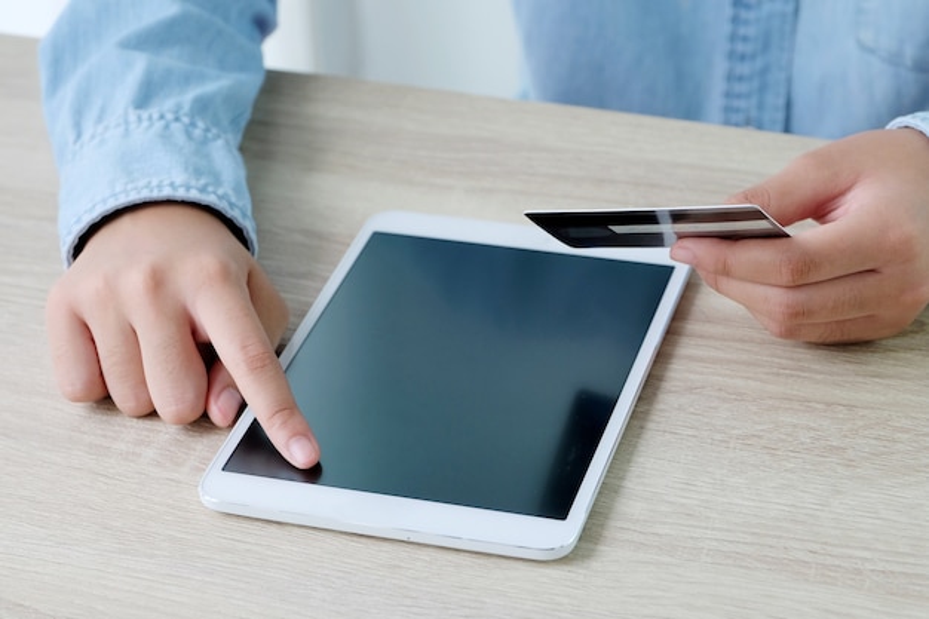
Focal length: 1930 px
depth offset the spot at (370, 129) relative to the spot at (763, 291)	6.4 inches.
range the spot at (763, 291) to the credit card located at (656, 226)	2.3 inches.
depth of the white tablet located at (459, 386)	28.1 inches.
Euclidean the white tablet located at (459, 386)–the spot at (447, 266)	3.0 inches.
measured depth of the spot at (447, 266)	30.5 inches.
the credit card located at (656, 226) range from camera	27.4 inches.
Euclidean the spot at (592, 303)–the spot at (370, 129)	7.3 inches.
